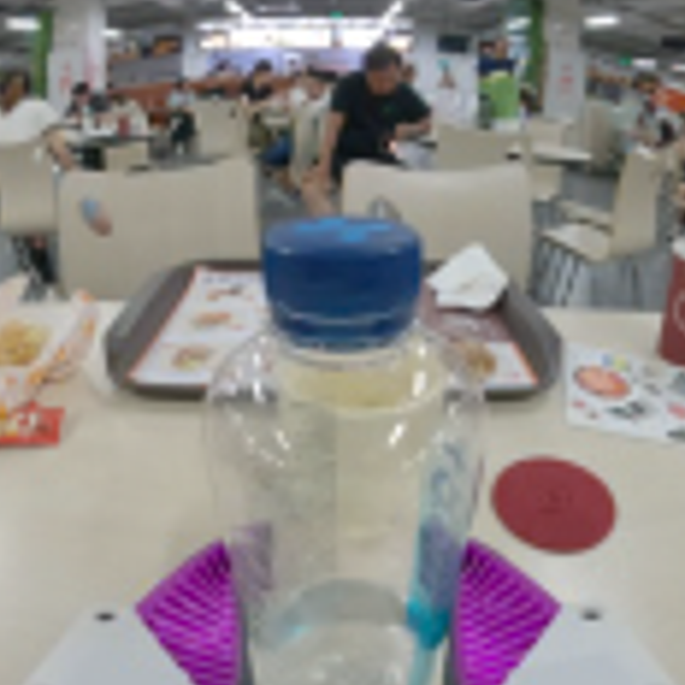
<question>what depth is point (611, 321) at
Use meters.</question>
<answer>0.57m</answer>
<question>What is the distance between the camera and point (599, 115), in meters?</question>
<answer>5.57m</answer>
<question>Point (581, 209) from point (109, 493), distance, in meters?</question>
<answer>2.63m</answer>
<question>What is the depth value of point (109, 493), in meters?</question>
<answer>0.31m</answer>
